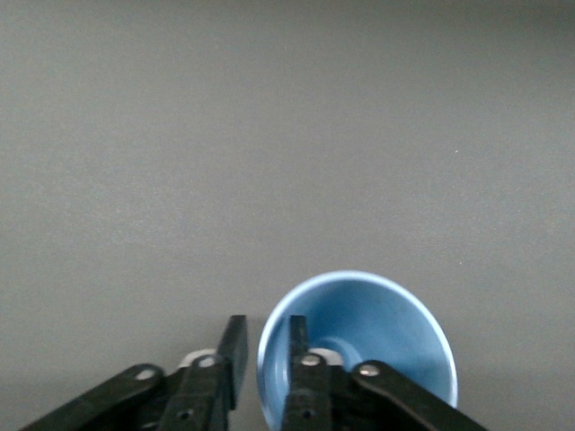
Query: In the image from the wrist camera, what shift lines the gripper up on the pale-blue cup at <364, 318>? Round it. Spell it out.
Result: five centimetres to the right; zero centimetres up
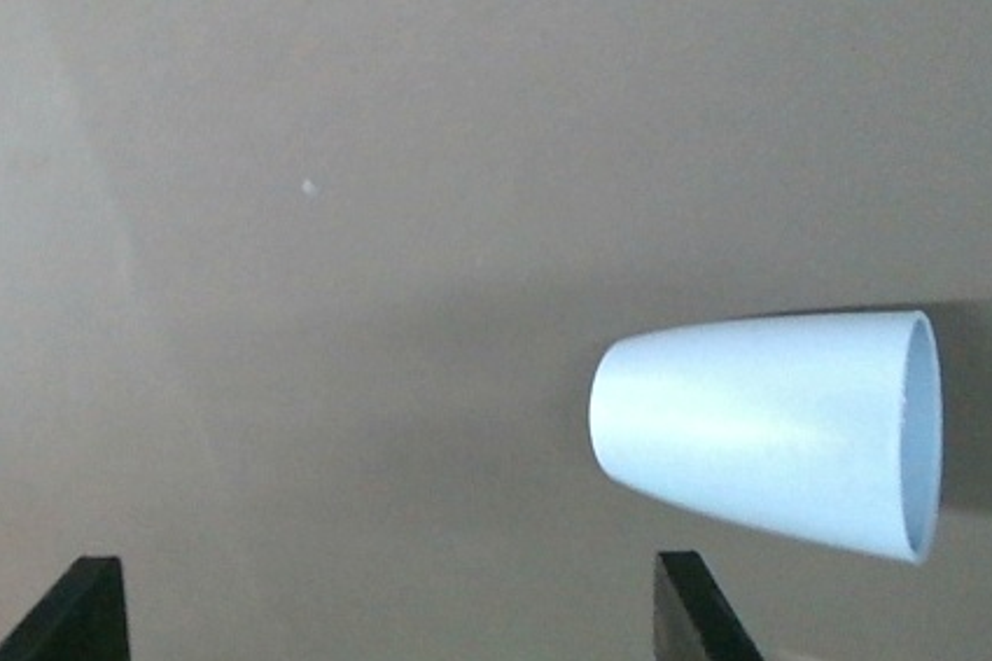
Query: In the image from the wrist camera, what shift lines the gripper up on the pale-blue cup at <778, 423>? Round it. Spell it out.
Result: eleven centimetres to the right; zero centimetres up
